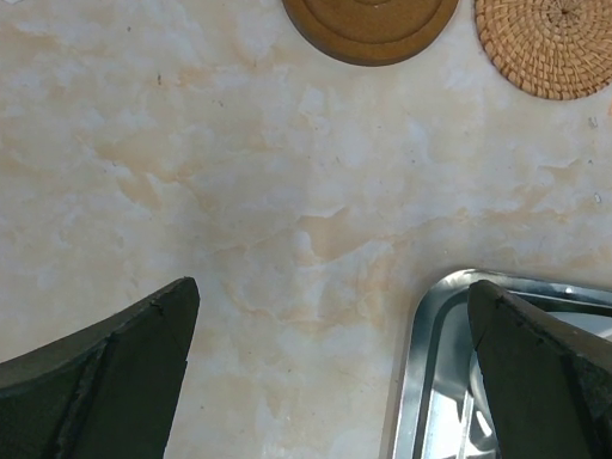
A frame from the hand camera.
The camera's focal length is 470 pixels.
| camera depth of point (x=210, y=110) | 27 cm |
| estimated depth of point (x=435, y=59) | 28 cm |
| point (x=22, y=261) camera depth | 27 cm |
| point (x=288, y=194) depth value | 27 cm |
